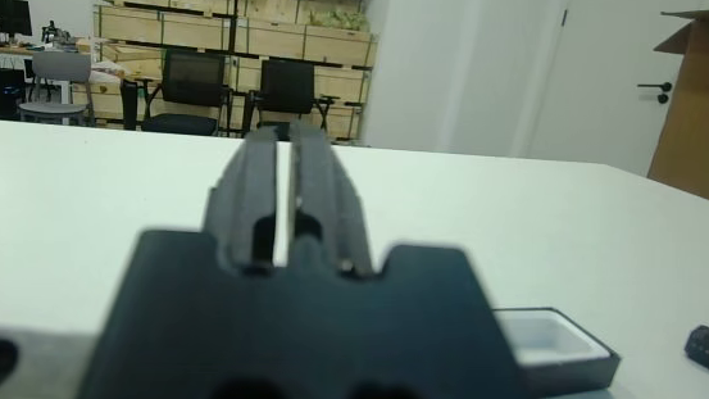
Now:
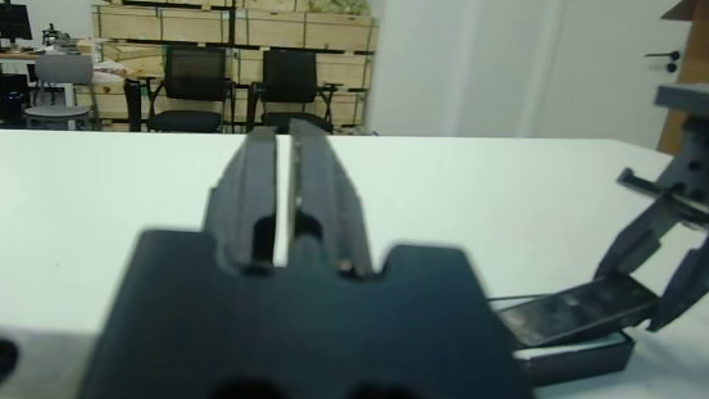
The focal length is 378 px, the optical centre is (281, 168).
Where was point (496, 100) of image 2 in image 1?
[490, 121]
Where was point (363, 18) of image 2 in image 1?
[362, 34]
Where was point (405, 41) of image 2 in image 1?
[403, 59]
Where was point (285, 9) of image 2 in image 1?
[286, 21]
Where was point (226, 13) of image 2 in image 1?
[227, 21]
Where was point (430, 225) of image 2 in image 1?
[421, 235]
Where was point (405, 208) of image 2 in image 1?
[397, 217]
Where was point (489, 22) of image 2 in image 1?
[485, 44]
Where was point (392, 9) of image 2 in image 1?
[392, 27]
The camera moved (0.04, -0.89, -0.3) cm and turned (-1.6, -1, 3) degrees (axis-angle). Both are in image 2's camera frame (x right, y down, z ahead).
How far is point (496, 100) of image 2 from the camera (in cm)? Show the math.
Same point in image 1: (490, 121)
Lens distortion: small
Corrected for the turn = (490, 121) rotated by (1.6, 1, -3) degrees = (497, 99)
Parallax in x = 497 - 496 = 1 px, too small to triangulate
Depth ≈ 290.2 cm
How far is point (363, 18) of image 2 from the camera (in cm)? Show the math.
Same point in image 1: (362, 34)
Lens distortion: small
Corrected for the turn = (362, 34) rotated by (1.6, 1, -3) degrees = (362, 17)
Parallax in x = 362 - 363 = -1 px, too small to triangulate
Depth ≈ 303.6 cm
